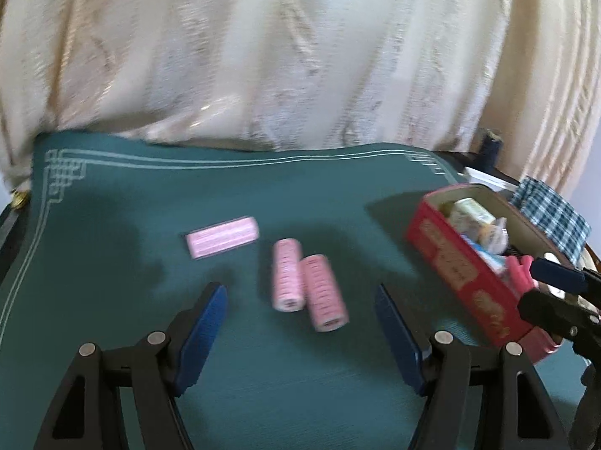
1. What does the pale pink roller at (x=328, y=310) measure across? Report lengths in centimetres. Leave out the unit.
3.0
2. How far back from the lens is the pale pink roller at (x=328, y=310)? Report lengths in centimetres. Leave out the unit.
20.1
